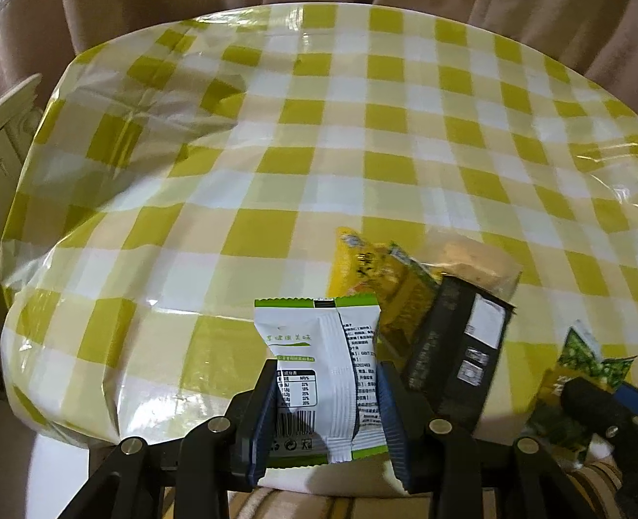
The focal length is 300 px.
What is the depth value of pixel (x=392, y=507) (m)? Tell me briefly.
Depth: 0.116 meters.
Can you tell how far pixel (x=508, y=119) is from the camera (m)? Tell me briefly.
Looks like 0.368 meters.
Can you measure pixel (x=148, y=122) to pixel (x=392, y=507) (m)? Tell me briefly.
Roughly 0.423 meters.
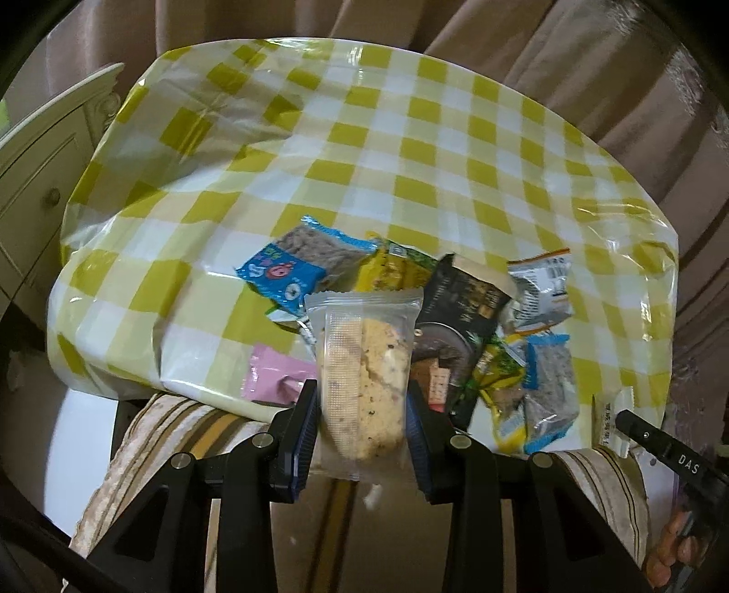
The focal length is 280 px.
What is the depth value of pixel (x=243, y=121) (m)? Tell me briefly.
Depth: 0.302 meters.
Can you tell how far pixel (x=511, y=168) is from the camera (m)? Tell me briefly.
Looks like 0.398 meters.
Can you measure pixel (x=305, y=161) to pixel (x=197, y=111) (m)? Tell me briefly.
Roughly 0.174 meters.
